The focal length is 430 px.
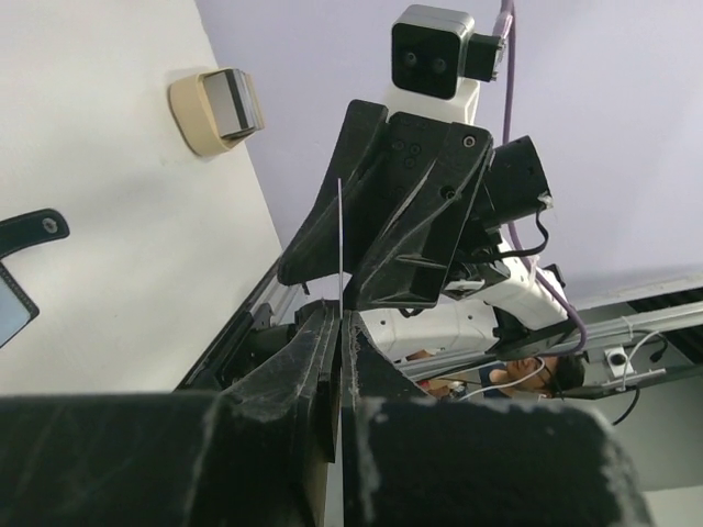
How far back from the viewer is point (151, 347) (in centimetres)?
39.2

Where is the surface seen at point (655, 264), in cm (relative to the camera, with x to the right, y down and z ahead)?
(57.4, -0.7, 81.7)

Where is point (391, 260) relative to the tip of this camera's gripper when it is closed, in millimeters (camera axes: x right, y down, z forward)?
(21, -19, 53)

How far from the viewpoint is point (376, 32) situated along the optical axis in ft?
2.306

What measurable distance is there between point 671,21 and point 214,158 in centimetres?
72.8

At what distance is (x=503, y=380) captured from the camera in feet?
2.671

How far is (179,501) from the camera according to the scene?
0.097 feet

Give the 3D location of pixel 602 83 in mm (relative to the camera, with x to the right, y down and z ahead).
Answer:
(407, -304, 702)

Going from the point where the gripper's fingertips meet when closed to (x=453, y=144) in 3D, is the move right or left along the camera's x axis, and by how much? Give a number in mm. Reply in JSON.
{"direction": "right", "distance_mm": 56}

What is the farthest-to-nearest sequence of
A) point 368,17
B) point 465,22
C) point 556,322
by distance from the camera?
1. point 368,17
2. point 556,322
3. point 465,22

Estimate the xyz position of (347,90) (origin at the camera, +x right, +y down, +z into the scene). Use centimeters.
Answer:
(-1.5, -30.5, 73.9)

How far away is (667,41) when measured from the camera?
670mm

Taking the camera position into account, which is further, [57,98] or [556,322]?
[556,322]

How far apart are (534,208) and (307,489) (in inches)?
10.89

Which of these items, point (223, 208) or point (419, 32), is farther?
point (223, 208)

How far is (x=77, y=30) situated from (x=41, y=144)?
0.144 metres

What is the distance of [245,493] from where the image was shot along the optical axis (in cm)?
4.2

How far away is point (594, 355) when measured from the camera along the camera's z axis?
0.819 meters

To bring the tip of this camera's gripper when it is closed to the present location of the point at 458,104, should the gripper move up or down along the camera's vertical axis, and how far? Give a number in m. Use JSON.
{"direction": "up", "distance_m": 0.112}

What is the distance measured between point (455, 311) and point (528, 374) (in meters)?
0.332

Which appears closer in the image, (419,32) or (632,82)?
(419,32)

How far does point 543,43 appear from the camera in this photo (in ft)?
2.250

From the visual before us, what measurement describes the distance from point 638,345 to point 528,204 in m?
0.666

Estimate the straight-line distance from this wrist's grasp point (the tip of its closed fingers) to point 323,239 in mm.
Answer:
72

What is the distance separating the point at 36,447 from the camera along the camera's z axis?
1.25 inches

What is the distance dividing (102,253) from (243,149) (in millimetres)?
408

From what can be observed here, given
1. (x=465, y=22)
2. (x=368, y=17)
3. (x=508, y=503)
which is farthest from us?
(x=368, y=17)
